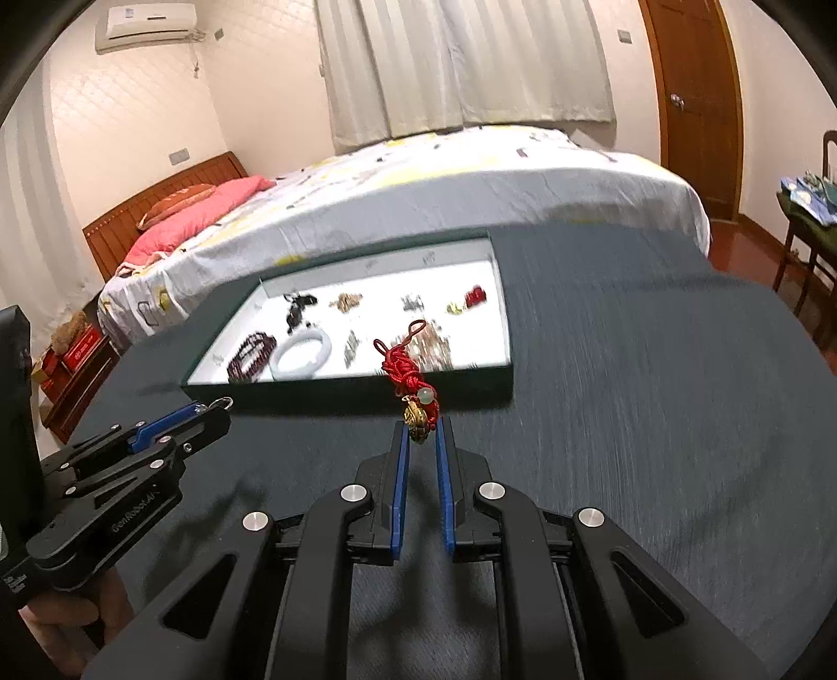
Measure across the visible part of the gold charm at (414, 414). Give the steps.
Physical size ≈ 1.9 cm
Opposite edges: (411, 396), (420, 442)
Apparent size = √((420 − 411)² + (442 − 396)²) = 47 px
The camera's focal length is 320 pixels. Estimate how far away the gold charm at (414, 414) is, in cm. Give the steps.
Distance from the camera = focal length × physical size ÷ apparent size = 320 × 1.9 ÷ 47 = 12.9 cm
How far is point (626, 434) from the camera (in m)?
0.171
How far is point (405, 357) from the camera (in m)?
0.143
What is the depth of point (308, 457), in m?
0.216
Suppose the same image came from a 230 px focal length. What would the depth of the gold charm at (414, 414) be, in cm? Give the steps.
Distance from the camera = focal length × physical size ÷ apparent size = 230 × 1.9 ÷ 47 = 9.3 cm
